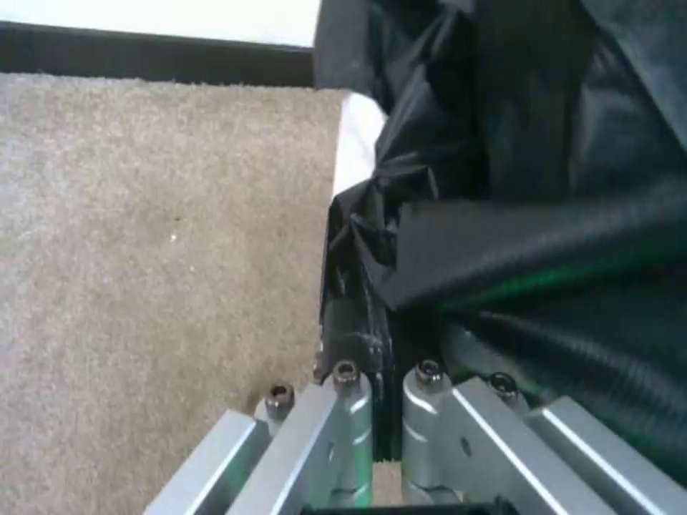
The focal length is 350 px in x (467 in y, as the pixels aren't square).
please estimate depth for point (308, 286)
39.6 centimeters
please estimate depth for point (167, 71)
50.5 centimeters
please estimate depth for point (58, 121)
41.1 centimeters
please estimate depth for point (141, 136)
43.2 centimeters
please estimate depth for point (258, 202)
43.0 centimeters
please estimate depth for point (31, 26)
45.5 centimeters
